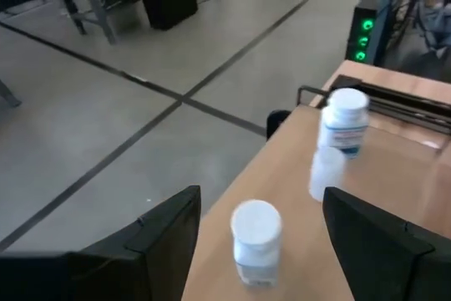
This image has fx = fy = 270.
- Poking the white jar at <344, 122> so it moves toward the image's vertical centre line: right or left side?
= right
- If the white jar got shoved away from the white cap at <255, 221>, would it move to the right from the camera's view?
= yes
